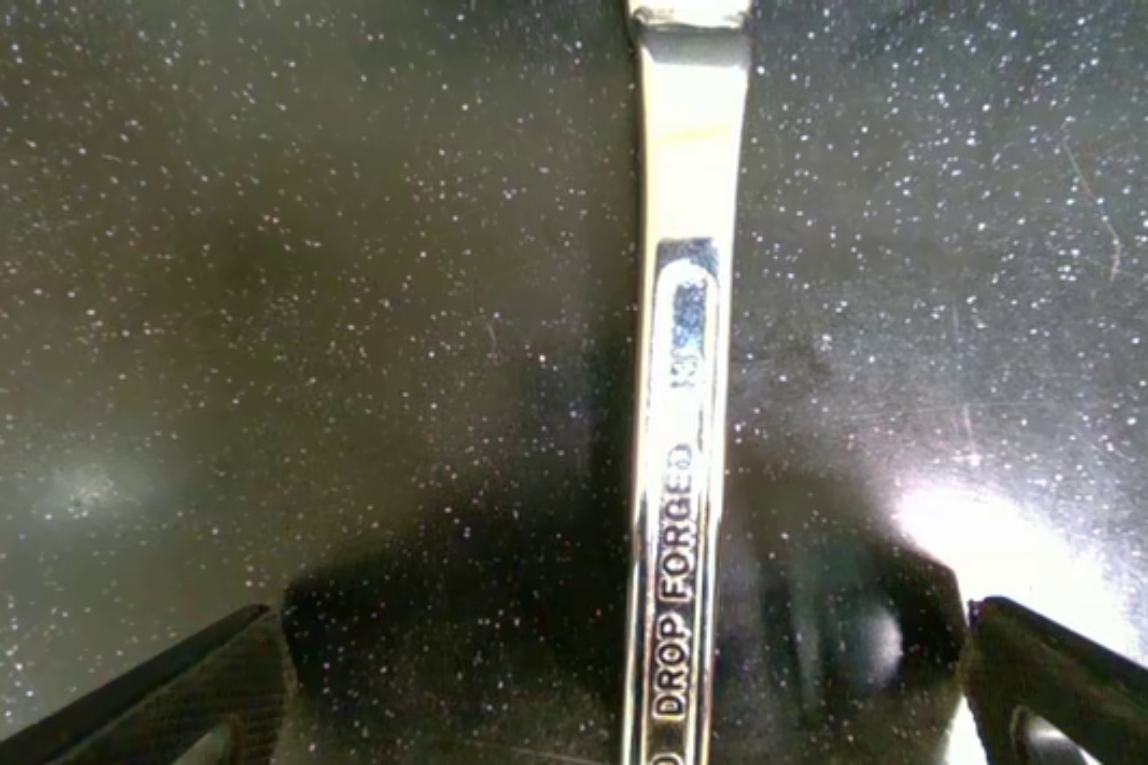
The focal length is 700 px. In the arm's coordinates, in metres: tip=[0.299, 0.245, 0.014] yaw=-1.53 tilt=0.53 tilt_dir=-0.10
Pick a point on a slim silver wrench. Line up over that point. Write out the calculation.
Slim silver wrench: pixel (679, 574)
Going straight down, the gripper lands at: (611, 648)
Error right in the image ≈ 0.008 m
Error up in the image ≈ 0.011 m
Image right, in the arm's axes = (cos(yaw), sin(yaw)) = (cos(-1.53), sin(-1.53)) = (0.041, -0.999)
Image up, in the arm's axes = (-sin(yaw), cos(yaw)) = (0.999, 0.041)
Move = error right × image right + error up × image up = 0.008 × (0.041, -0.999) + 0.011 × (0.999, 0.041) = (0.011, -0.008) m
Goal = tip + move = (0.299, 0.245) + (0.011, -0.008) = (0.310, 0.237) m
Distance to move = √(0.011² + (-0.008)²) = 0.014 m
Lined up before the move (within 0.02 m)? 0.014 < 0.02, so yes
